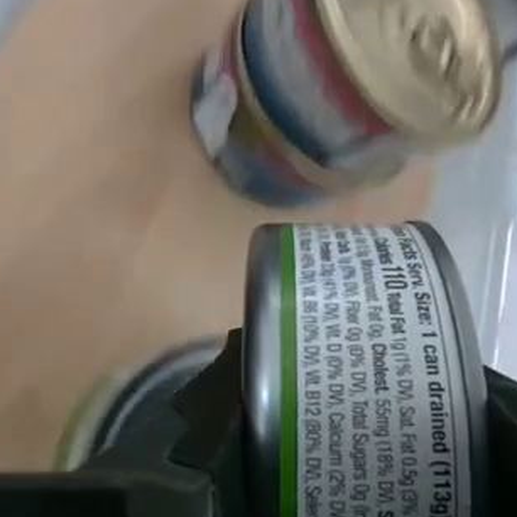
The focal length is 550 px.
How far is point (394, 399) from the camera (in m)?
0.074
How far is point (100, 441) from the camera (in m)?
0.166
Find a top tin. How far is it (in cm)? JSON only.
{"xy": [401, 7], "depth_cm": 16.6}
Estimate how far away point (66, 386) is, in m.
0.171
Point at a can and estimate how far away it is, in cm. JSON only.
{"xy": [362, 389], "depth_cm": 7.4}
